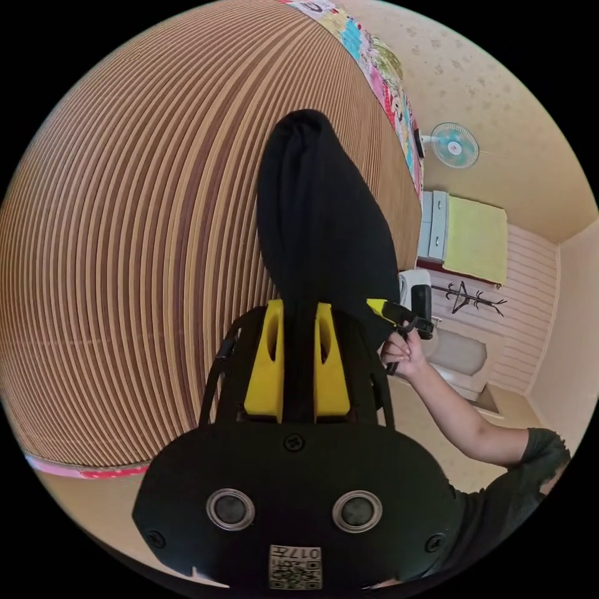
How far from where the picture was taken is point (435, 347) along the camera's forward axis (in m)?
1.923

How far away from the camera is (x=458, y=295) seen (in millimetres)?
1684

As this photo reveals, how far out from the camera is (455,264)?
1.548m

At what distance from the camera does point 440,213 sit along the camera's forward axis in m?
1.507

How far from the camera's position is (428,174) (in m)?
1.311

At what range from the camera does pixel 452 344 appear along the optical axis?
1808 millimetres
